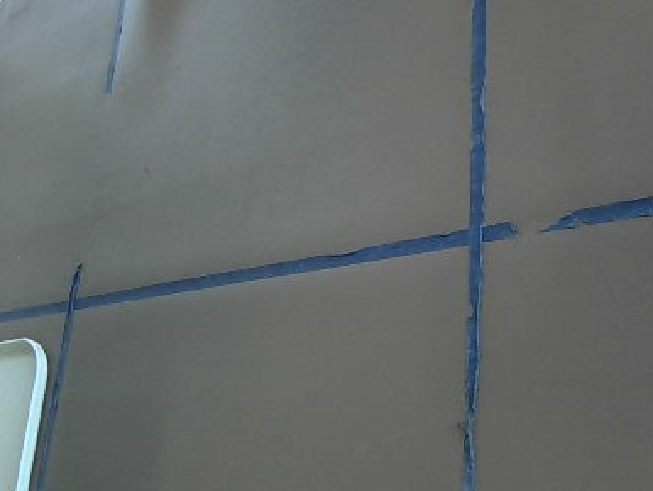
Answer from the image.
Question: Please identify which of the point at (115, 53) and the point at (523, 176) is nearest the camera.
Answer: The point at (523, 176)

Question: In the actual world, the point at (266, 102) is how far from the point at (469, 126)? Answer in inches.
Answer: About 7.5 in

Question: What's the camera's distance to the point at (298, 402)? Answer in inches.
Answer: About 19.6 in

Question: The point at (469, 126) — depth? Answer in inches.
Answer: About 18.8 in

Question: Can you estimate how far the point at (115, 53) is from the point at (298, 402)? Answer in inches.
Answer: About 17.1 in

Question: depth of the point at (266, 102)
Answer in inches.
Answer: About 24.0 in

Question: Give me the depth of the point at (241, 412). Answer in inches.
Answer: About 20.8 in

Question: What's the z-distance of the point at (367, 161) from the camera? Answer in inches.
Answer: About 20.6 in

